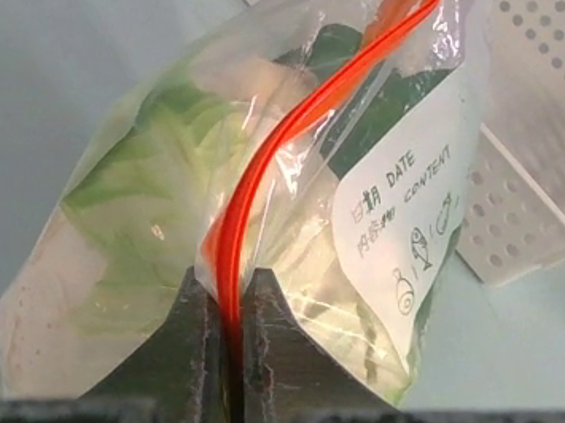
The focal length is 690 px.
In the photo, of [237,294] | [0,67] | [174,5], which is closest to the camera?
[237,294]

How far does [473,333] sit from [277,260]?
28.0 centimetres

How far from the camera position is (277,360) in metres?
0.093

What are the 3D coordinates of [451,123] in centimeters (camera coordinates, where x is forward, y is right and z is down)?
(21.1, 5.1, -2.7)

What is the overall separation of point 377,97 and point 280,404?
12.4 centimetres

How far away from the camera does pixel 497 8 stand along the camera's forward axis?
20.87 inches

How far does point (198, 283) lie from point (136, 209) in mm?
28

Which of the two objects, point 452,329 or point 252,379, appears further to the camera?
point 452,329

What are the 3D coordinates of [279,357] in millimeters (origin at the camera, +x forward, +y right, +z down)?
(95, -1, 20)

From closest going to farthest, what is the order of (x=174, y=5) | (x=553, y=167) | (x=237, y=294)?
(x=237, y=294), (x=174, y=5), (x=553, y=167)

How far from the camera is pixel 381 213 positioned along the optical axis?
19.0 centimetres

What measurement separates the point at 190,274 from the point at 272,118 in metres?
0.045

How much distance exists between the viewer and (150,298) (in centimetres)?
14.6

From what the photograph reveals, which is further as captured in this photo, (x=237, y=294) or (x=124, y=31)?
(x=124, y=31)

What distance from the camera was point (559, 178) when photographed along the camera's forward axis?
503 mm

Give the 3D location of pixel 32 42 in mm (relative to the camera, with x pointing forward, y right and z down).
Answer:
(377, -141, -95)

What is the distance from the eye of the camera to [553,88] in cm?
54.2

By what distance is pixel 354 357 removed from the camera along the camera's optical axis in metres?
0.178

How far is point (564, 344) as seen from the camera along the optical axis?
0.438 m

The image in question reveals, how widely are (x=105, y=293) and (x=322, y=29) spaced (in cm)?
8.8

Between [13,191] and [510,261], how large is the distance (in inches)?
10.93

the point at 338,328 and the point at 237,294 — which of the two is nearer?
the point at 237,294

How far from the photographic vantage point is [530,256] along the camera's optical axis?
39.1 cm
